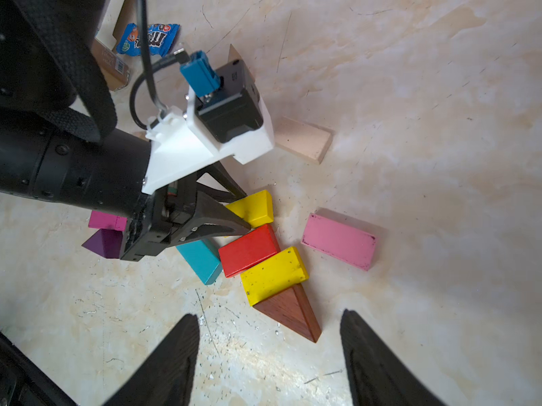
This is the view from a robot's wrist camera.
Point column 174, row 15 lies at roughly 399 mm from the camera.
Looking through the camera, point column 190, row 367 is about 89 mm away.
The distance from the camera to point column 528, row 344 is 164 mm.
Point column 292, row 307 sits 194 mm from the camera.
